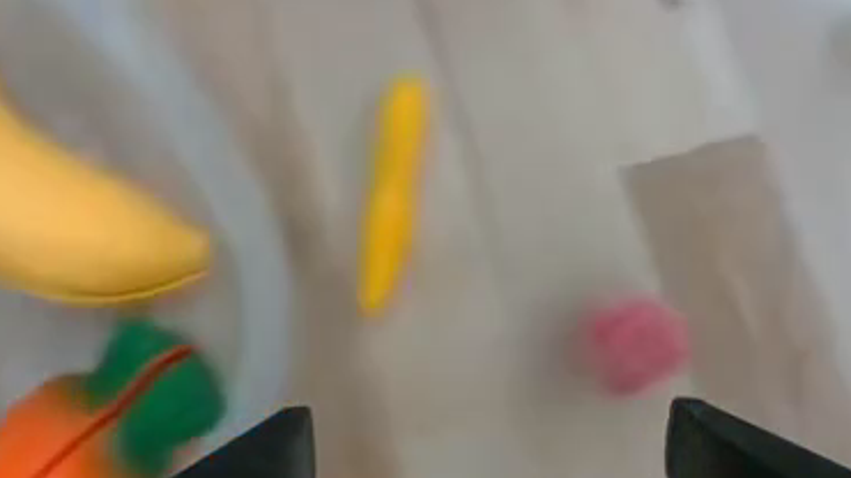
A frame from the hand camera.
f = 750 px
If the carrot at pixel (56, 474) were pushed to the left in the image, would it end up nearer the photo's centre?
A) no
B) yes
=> A
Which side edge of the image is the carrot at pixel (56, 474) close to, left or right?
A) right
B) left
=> B
